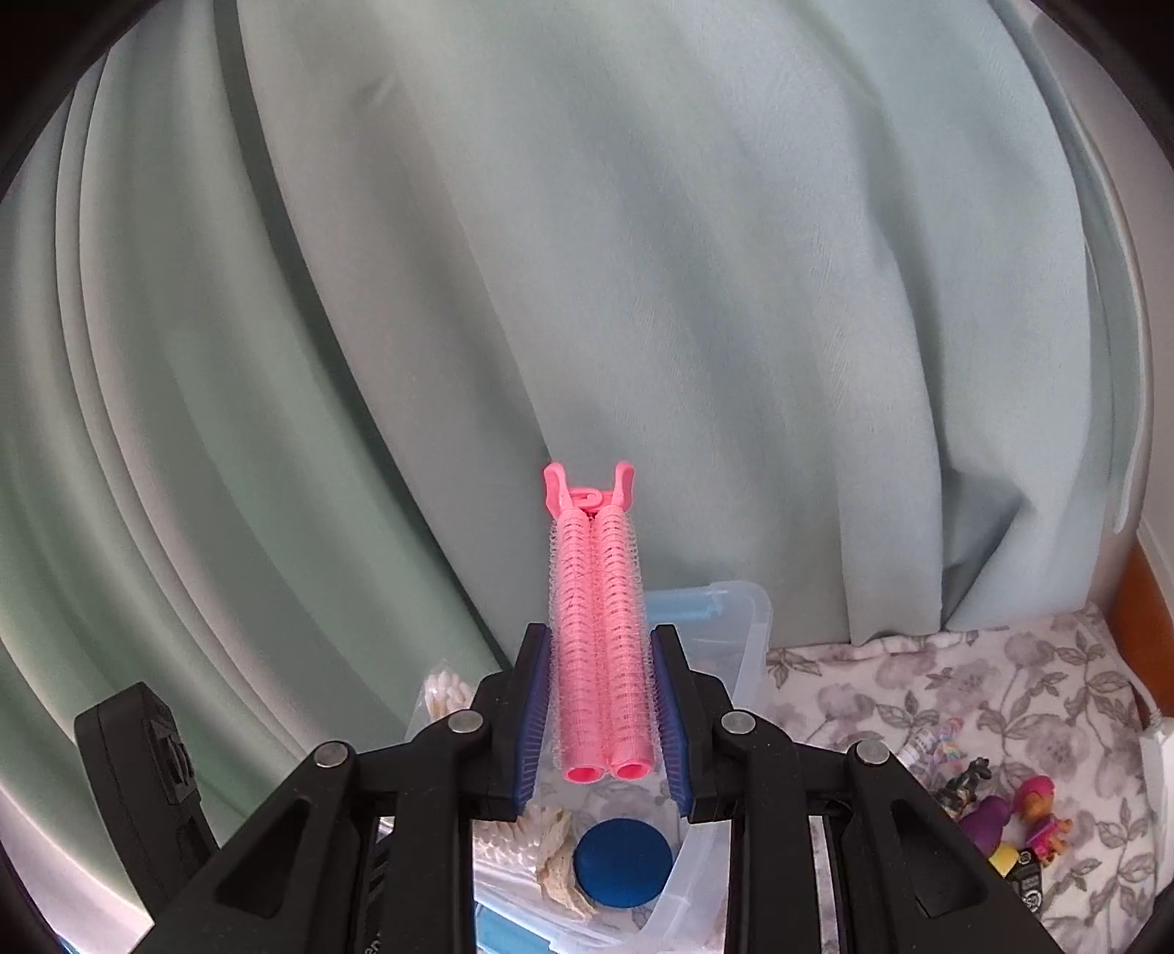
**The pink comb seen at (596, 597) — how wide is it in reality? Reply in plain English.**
The pink comb seen at (596, 597) has a width of 0.025 metres.

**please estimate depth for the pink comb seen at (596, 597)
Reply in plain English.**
The distance from the camera to the pink comb seen at (596, 597) is 0.125 metres.

